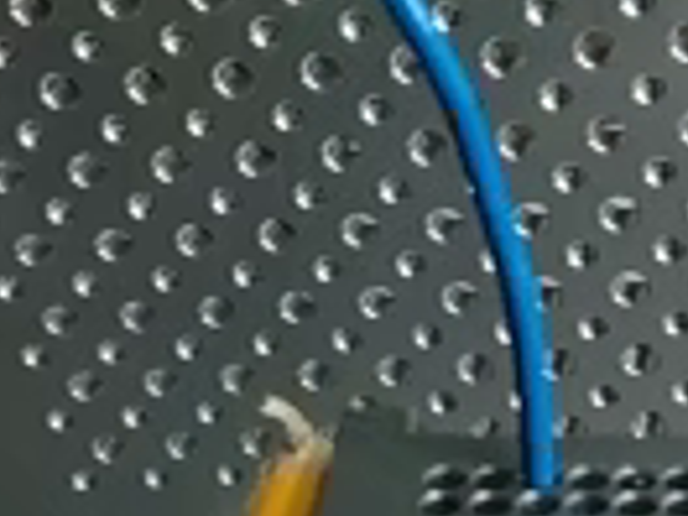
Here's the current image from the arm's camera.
Prompt: how far away is the point at (x=268, y=377) from the camera in this shot
Response: approximately 0.392 m

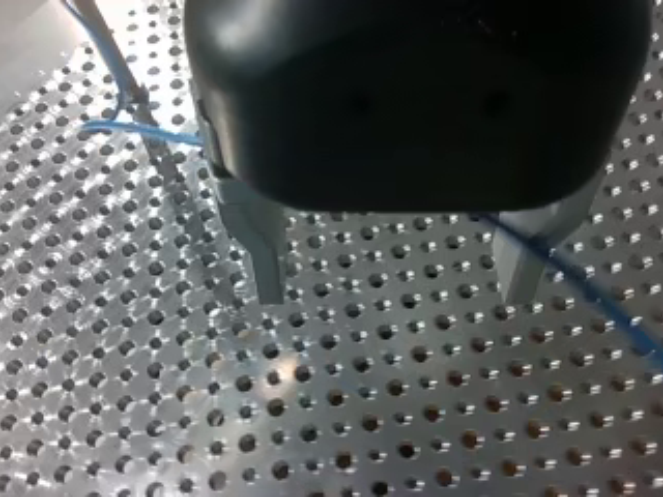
Prompt: how far away is the point at (x=19, y=112) from the camera in this shot
Response: approximately 0.398 m

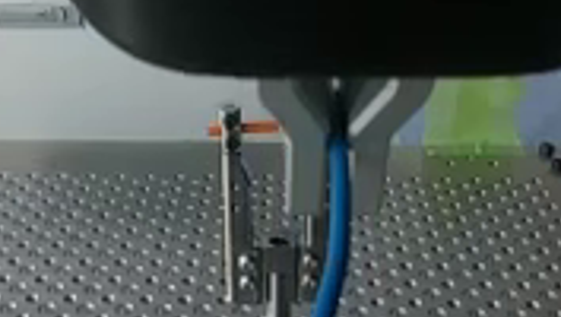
Prompt: how far away is the point at (x=248, y=261) from the camera in this shot
Response: approximately 0.292 m

